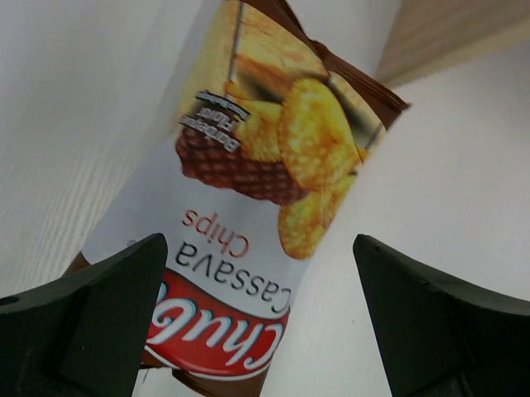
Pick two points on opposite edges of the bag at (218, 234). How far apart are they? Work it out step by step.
Physical span ≈ 23.6 cm
Opposite edges: (145, 364), (325, 48)
Apparent span = √((325 - 145)² + (364 - 48)²) = 364 px
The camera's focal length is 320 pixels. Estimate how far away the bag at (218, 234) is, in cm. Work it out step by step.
Distance = focal length · physical span / apparent span = 320 · 23.6 / 364 = 20.7 cm
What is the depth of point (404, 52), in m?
0.266
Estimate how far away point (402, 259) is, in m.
0.110
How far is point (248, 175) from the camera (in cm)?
18.6
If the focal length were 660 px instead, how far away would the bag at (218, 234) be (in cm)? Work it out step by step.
Distance = focal length · physical span / apparent span = 660 · 23.6 / 364 = 42.8 cm
